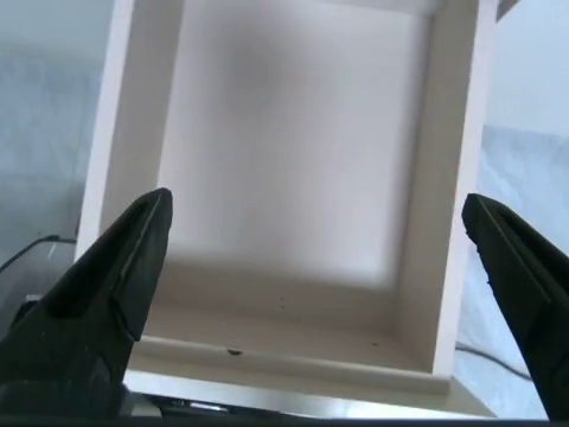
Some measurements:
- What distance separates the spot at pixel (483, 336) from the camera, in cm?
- 87.5 centimetres
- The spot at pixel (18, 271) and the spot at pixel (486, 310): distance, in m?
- 0.945 metres
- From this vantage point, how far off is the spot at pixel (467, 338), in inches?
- 34.6 inches
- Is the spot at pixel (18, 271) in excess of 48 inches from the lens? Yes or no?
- no
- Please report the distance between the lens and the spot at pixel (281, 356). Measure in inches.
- 14.1 inches
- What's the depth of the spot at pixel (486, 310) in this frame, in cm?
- 86.9 centimetres
